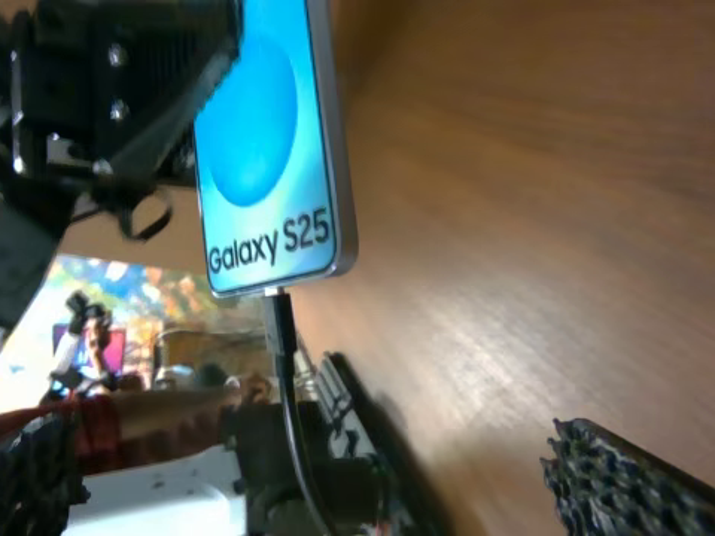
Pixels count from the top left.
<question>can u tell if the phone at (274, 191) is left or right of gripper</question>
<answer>Left.</answer>
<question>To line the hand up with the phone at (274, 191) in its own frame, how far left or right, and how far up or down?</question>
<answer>Left by 1.0 centimeters and up by 3.2 centimeters.</answer>
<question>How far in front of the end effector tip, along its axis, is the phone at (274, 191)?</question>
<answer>6.8 centimeters.</answer>
